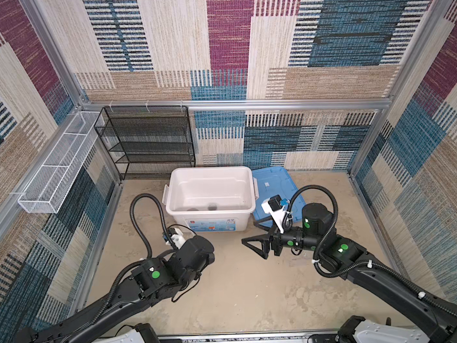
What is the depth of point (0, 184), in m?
0.615
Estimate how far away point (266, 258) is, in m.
0.630
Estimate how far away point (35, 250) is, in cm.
72.3
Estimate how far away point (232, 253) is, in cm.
95.5
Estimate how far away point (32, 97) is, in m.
0.733
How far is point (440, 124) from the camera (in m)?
0.764
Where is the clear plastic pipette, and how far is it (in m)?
(210, 274), 0.903 m
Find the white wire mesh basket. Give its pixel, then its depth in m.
(48, 190), 0.717 m
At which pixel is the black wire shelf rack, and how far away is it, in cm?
(141, 142), 112.2 cm
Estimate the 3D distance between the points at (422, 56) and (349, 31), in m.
0.278
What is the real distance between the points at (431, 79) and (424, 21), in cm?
18.2
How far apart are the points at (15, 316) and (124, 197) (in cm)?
59.3
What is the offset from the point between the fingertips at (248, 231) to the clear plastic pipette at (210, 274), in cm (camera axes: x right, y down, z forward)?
-12.4, 18.6, 20.2
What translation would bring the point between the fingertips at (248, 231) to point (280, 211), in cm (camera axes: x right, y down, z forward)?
7.3, -6.1, -8.3
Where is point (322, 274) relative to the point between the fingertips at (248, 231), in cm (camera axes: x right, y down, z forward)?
15.2, 7.5, -15.4
